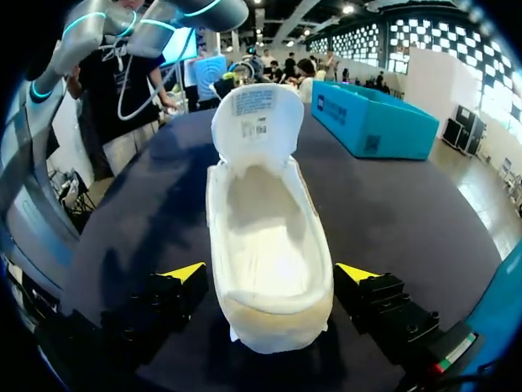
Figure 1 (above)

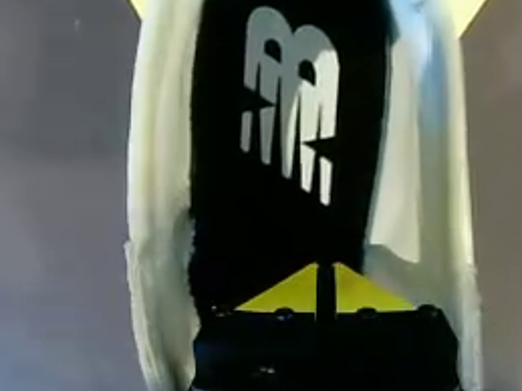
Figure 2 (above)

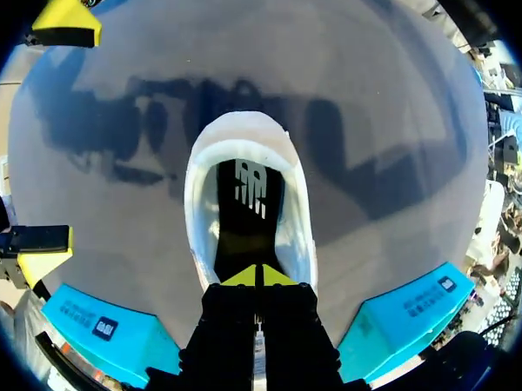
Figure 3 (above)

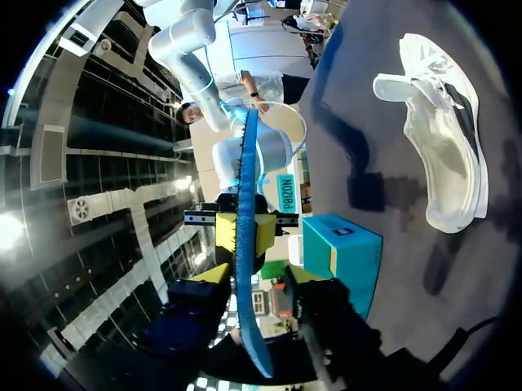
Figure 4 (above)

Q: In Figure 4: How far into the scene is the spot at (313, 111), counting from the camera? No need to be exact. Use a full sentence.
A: The image puts the spot at (313, 111) at a depth of 723 millimetres.
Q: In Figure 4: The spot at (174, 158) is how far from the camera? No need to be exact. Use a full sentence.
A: The spot at (174, 158) is at a depth of 6204 millimetres.
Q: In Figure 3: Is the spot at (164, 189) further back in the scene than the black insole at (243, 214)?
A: Yes.
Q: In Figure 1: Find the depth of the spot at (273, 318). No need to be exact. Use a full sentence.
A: The spot at (273, 318) lies at roughly 71 millimetres from the camera.
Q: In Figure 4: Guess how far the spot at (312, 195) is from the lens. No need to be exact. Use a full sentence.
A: The spot at (312, 195) appears at a camera distance of 965 millimetres.
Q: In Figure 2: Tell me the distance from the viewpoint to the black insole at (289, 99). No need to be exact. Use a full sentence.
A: Along the camera's viewing axis, the black insole at (289, 99) is 122 millimetres out.
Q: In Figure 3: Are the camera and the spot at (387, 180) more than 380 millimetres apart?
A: No.
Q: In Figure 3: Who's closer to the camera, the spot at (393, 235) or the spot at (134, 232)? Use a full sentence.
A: Comparing the spot at (393, 235) and the spot at (134, 232), the smaller distance from the camera belongs to the spot at (134, 232).
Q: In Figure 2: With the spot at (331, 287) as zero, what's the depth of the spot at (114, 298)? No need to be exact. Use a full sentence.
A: The spot at (114, 298) is farther from the camera than the spot at (331, 287) by 94 millimetres.
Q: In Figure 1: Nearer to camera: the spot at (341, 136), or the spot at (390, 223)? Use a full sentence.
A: The nearer to the camera, of the spot at (341, 136) and the spot at (390, 223), is the spot at (390, 223).
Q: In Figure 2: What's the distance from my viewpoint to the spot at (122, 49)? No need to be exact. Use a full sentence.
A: From the lens, the spot at (122, 49) is about 164 millimetres away.
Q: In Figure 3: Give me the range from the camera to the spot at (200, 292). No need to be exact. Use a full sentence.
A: From the look of it, the spot at (200, 292) is 239 millimetres from the camera.
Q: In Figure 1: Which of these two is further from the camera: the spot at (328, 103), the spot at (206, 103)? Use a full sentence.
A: Of the two, the spot at (328, 103) and the spot at (206, 103), the farther is the spot at (206, 103).
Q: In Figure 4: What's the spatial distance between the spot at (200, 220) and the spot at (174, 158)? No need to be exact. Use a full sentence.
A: The distance separating the spot at (200, 220) and the spot at (174, 158) is roughly 7088 millimetres.
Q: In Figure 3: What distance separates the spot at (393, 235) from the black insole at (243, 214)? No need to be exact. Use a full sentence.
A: Measured point to point, the spot at (393, 235) and the black insole at (243, 214) are 249 millimetres apart.
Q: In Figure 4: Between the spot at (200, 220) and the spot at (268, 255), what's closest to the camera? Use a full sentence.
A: Looking at the spot at (200, 220) and the spot at (268, 255), the camera sits closer to the spot at (200, 220).
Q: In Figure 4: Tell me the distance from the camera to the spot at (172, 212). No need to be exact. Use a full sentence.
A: The spot at (172, 212) has a depth from the camera of 5933 millimetres.
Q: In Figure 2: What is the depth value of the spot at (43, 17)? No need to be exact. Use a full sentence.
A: From the look of it, the spot at (43, 17) is 164 millimetres from the camera.
